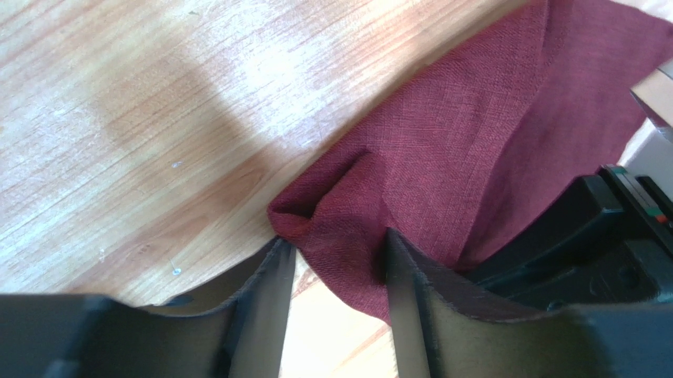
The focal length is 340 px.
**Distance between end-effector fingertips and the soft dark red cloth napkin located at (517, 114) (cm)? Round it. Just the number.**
11

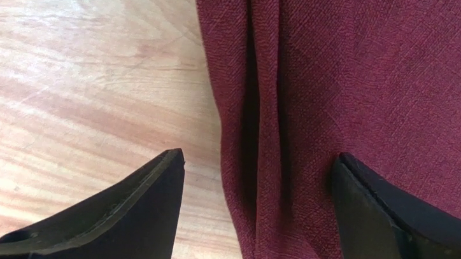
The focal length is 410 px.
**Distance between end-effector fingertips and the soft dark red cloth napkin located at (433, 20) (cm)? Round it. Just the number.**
10

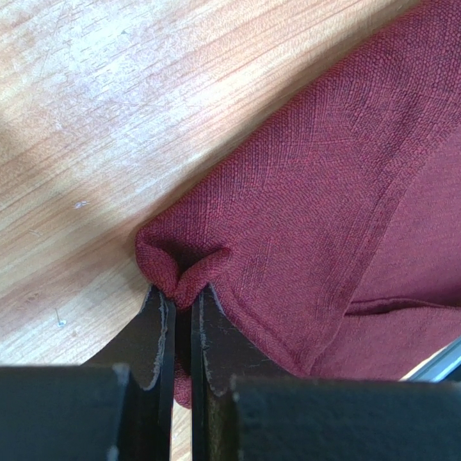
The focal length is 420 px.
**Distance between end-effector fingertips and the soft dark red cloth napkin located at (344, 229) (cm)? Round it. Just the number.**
8

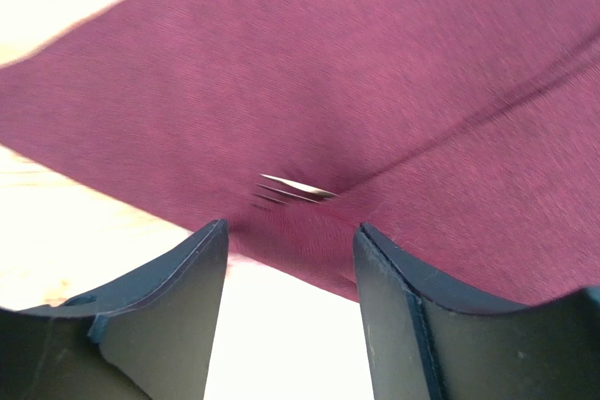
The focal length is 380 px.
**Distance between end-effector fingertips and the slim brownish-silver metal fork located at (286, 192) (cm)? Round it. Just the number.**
6

